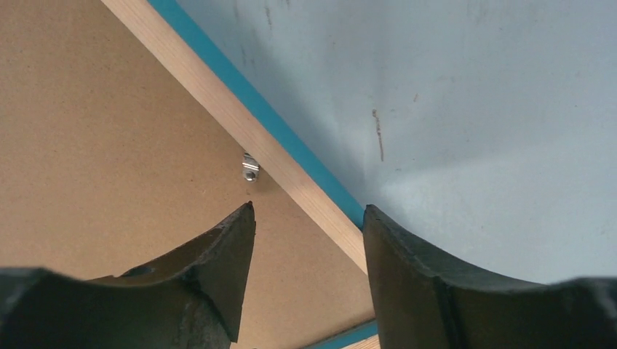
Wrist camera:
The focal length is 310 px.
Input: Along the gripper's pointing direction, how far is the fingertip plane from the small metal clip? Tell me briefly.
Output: Roughly 0.9in ahead of the tips.
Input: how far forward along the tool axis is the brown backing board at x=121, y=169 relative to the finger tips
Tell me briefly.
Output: 1.3in along the approach axis.
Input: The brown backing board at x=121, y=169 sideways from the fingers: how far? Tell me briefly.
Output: 4.2in to the left, approximately.
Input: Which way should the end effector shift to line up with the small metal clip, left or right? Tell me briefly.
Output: From what I can see, left.
